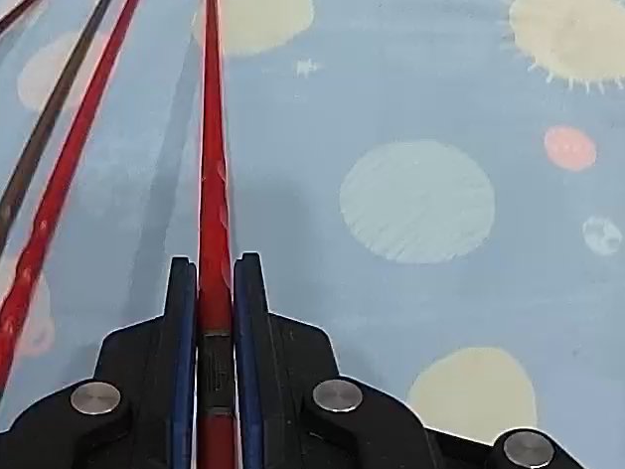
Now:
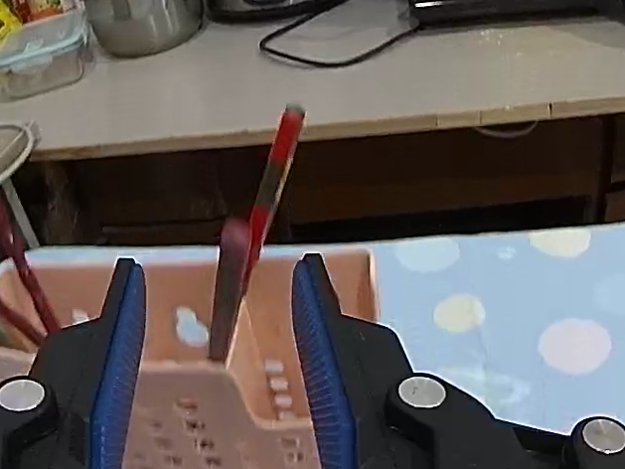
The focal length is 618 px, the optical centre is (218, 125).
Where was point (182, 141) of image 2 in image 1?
out of view
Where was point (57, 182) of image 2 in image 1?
out of view
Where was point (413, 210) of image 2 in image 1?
out of view
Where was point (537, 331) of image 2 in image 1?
out of view
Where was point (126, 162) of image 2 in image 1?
out of view
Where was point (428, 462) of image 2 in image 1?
on the gripper
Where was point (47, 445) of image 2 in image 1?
on the gripper
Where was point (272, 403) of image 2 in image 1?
out of view
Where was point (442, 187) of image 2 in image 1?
out of view
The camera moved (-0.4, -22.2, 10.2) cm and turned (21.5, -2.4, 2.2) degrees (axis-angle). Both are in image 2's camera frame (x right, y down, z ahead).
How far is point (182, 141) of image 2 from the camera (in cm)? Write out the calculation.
In image 1: out of view, so can't triangulate
Estimated depth ≈ 64.3 cm
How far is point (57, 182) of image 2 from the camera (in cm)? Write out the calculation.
In image 1: out of view, so can't triangulate
Estimated depth ≈ 84.7 cm
